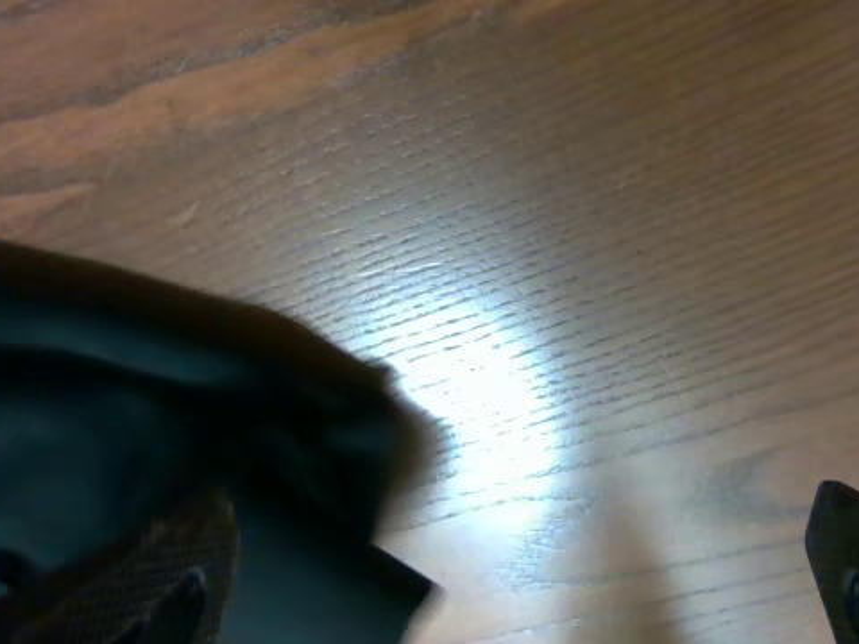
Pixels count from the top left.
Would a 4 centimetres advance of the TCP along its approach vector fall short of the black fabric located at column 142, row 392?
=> yes
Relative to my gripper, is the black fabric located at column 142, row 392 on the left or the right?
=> left
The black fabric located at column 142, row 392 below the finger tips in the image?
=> no
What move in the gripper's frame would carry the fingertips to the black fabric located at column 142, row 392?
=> left: 13.3 centimetres, down: 3.7 centimetres, forward: 10.2 centimetres
